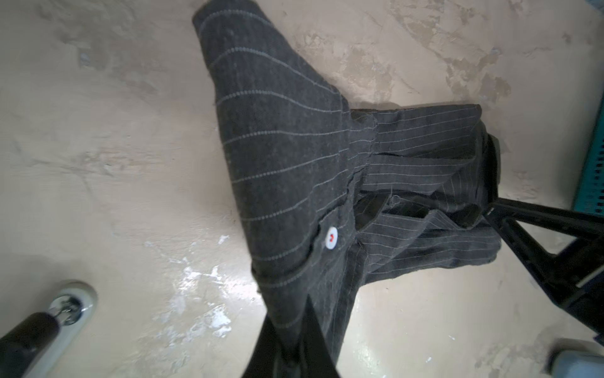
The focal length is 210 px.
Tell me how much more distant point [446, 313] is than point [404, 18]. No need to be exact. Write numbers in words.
two inches
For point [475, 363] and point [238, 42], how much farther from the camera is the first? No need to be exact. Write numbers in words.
eleven inches
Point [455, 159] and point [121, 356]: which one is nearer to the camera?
point [121, 356]
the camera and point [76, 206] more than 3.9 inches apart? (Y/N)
Y
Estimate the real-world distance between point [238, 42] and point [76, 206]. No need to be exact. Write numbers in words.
ten inches
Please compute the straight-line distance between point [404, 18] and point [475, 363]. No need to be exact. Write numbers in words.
twenty inches
